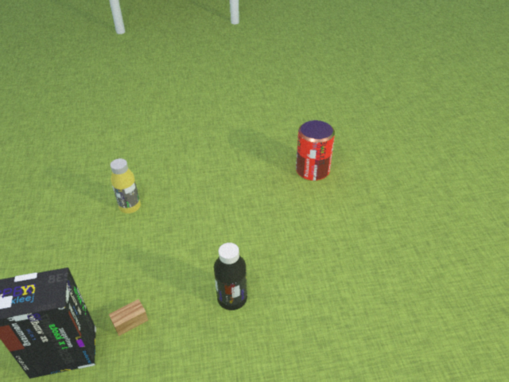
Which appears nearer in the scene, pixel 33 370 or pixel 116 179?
pixel 33 370

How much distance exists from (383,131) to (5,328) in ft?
2.895

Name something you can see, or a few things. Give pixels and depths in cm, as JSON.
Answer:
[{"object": "can", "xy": [314, 150], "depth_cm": 94.4}, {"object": "block", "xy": [128, 317], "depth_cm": 73.6}]

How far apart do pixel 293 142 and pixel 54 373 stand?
683 mm

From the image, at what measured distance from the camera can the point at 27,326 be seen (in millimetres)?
610

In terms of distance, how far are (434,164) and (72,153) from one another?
81.9cm

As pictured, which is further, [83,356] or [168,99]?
[168,99]

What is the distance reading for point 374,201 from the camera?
0.957 metres

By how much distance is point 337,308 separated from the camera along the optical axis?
776 mm

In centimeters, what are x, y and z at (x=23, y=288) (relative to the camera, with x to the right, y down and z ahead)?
(-30.5, 12.9, 62.0)

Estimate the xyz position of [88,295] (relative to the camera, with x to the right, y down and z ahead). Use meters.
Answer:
(-0.282, 0.178, 0.799)

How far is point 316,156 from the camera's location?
954mm

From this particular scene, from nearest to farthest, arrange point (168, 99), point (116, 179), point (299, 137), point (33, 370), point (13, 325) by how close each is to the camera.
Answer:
point (13, 325), point (33, 370), point (116, 179), point (299, 137), point (168, 99)

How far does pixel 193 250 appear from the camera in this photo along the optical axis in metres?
0.869

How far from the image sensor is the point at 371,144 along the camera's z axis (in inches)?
43.12

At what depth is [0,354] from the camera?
72.2cm

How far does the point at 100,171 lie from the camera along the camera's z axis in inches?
40.73

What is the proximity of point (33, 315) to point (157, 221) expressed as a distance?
35.1cm
